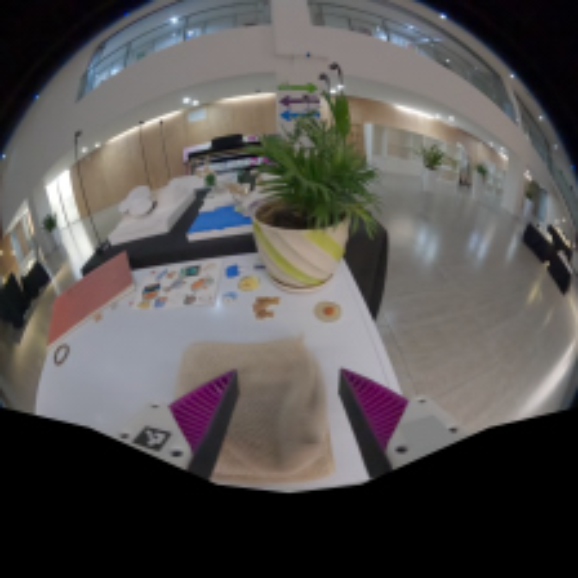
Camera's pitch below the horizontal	39 deg
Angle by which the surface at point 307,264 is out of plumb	10 deg
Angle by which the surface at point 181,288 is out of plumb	89 deg
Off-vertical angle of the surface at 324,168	19 deg
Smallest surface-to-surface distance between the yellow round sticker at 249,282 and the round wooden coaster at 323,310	13.0 cm
